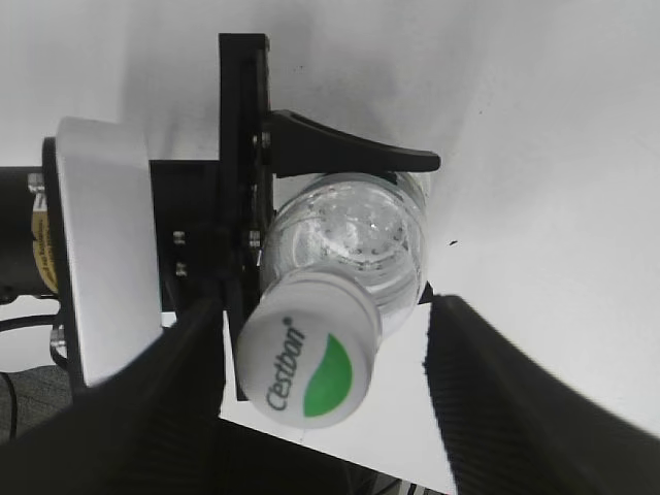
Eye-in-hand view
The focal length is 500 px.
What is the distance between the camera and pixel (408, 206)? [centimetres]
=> The depth is 18.2cm.
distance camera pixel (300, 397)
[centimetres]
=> It's 11.5cm away.
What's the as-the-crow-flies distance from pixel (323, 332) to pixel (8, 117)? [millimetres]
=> 296mm
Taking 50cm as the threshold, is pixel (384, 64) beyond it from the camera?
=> nope
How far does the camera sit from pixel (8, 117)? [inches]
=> Maybe 12.3in.
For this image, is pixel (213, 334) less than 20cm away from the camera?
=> yep
